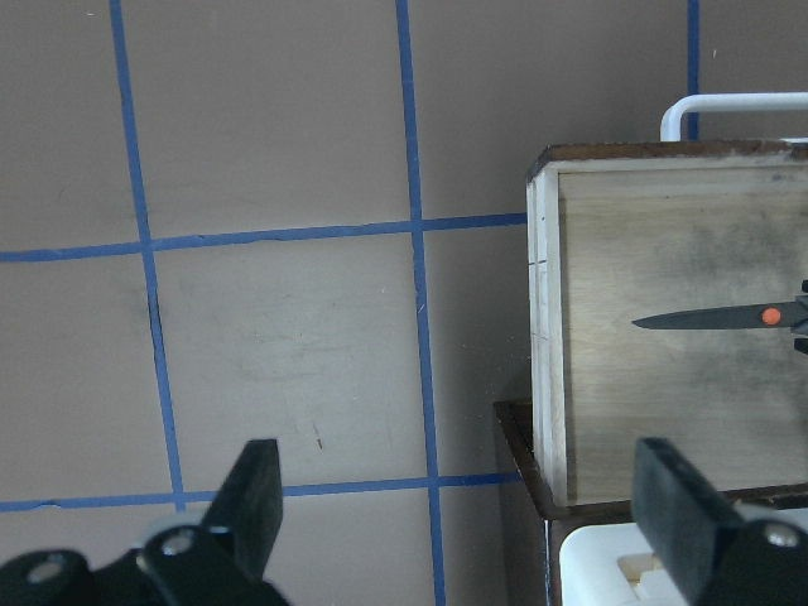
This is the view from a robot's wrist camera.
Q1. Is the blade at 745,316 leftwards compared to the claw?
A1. Nope

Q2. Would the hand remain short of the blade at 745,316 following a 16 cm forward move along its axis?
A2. Yep

